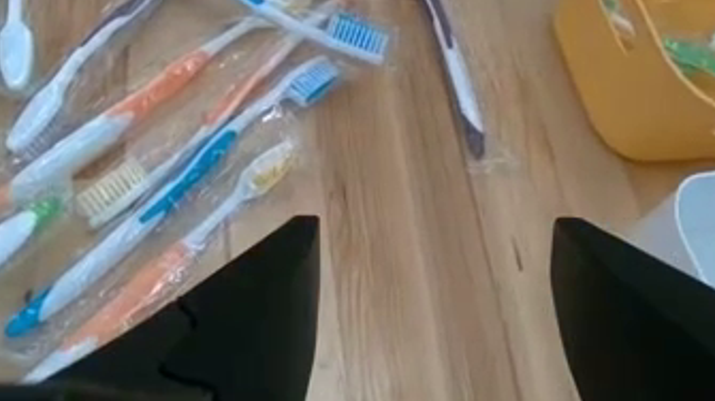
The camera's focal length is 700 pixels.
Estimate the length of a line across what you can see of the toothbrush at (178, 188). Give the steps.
True span ≈ 18.0 cm
Edge pixels: (6, 331), (332, 62)
Span in the image = √((332 - 6)² + (331 - 62)²) = 423 px
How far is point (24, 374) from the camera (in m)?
0.240
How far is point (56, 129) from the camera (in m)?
0.289
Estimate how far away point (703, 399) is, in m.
0.066
